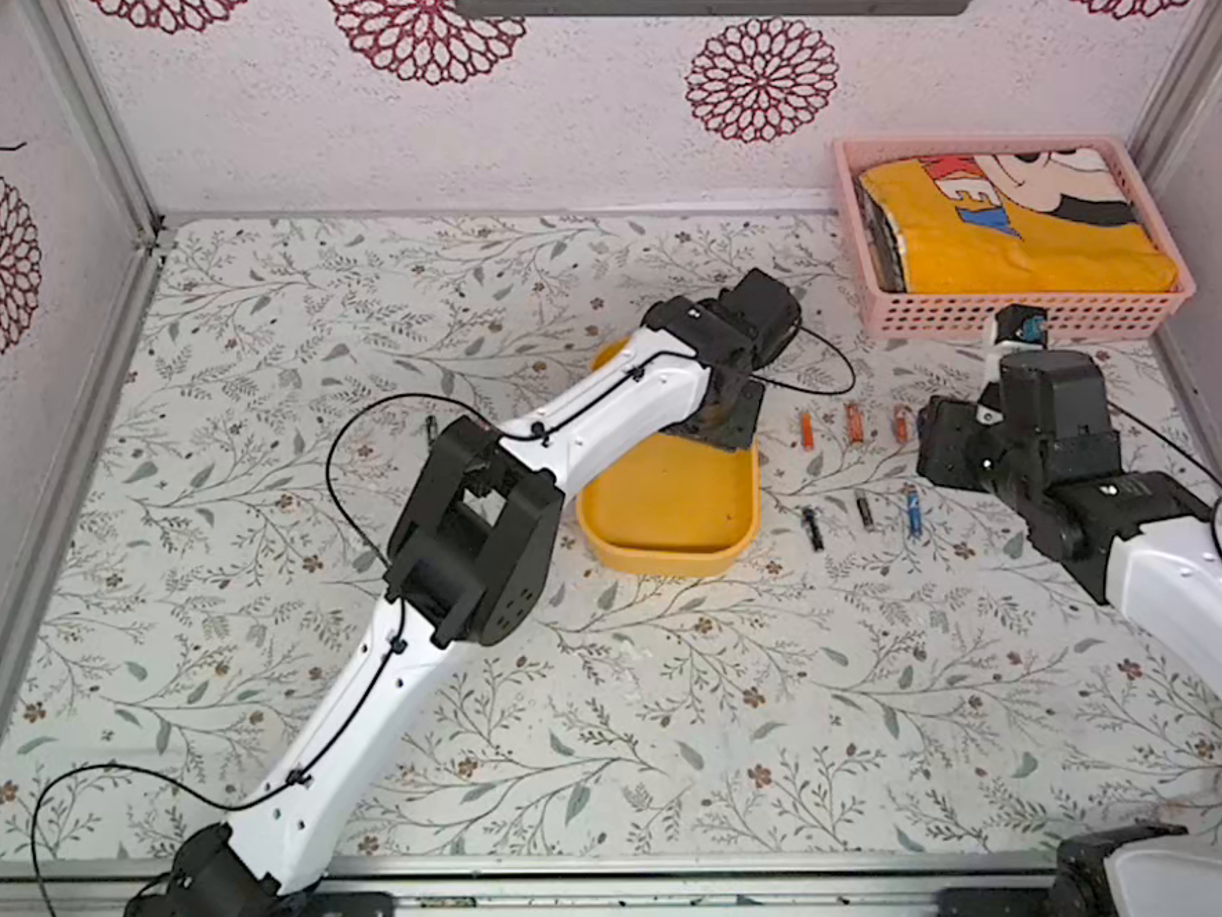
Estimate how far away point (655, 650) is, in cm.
90.4
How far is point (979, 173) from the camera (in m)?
1.176
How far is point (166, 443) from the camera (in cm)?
104.5
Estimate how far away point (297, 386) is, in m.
1.087
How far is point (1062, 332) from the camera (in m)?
1.112
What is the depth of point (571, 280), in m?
1.183
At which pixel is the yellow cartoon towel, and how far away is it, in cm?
(1019, 221), 113.2 cm
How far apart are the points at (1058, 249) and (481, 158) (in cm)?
65.2
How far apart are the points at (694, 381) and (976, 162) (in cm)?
61.7
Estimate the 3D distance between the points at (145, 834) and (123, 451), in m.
0.375
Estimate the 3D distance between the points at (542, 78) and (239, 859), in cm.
80.4
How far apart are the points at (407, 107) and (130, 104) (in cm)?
30.9
